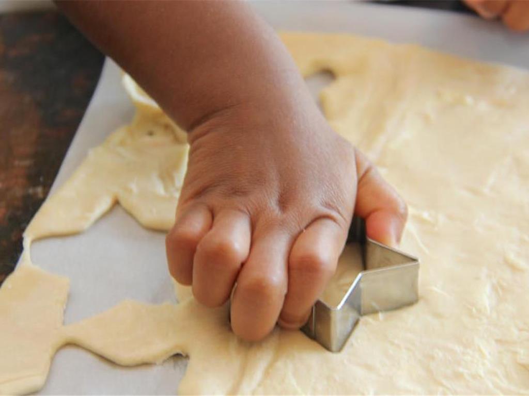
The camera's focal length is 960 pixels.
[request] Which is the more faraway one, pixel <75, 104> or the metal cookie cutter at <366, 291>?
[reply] Looks like pixel <75, 104>.
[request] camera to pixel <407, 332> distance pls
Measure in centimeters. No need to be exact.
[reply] It's roughly 34 cm from the lens.
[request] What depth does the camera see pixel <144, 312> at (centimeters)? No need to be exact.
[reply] Pixel <144, 312> sits about 35 cm away.
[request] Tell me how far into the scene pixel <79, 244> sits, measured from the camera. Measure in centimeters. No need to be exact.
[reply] I'd estimate 38 cm.
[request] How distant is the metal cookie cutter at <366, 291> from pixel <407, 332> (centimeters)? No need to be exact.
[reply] I get 2 cm.
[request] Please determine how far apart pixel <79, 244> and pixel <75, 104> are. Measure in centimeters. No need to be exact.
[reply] It's about 11 cm.
